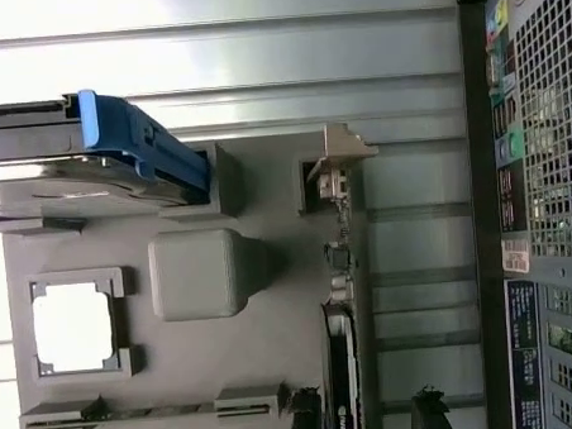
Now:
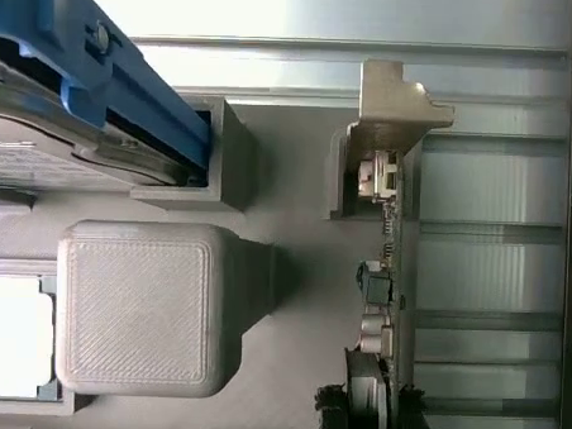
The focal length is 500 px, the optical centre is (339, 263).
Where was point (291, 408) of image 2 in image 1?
[287, 355]
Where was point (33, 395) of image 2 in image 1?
[100, 367]
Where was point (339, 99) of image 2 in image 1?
[297, 126]
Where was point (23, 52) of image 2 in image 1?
[123, 153]
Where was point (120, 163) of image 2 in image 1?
[154, 196]
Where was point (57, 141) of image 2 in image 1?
[124, 189]
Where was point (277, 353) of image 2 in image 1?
[273, 318]
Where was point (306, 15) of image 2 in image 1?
[266, 66]
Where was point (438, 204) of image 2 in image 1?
[378, 195]
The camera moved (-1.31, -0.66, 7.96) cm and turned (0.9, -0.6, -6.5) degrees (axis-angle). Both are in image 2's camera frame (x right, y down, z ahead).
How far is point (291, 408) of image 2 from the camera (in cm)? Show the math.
Match in image 1: (287, 355)
Lens distortion: small
With the camera's turn undone = (287, 355) rotated by (-0.9, 0.6, 6.5) degrees = (282, 357)
Disparity in y = 357 − 408 = -51 px
Pixels from centre = 357 − 263 = 94 px
Depth = (focal length × move down − pixels from centre × move ahead) ÷ disparity = (500 × (-0.66) − 94 × 7.96) ÷ (-51) = (-330 − 748.24) ÷ (-51) = -1078.24 ÷ (-51) = 21.1 cm
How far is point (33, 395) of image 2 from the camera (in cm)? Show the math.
Match in image 1: (100, 367)
Lens distortion: small
With the camera's turn undone = (100, 367) rotated by (-0.9, 0.6, 6.5) degrees = (95, 347)
Disparity in x = 95 − 33 = 62 px
Pixels from centre = 95 − 339 = -244 px
Depth = (focal length × move right − pixels from centre × move ahead) ÷ disparity = (500 × (-1.31) − (-244) × 7.96) ÷ 62 = (-655 − (-1942.24)) ÷ 62 = 1287.24 ÷ 62 = 20.8 cm
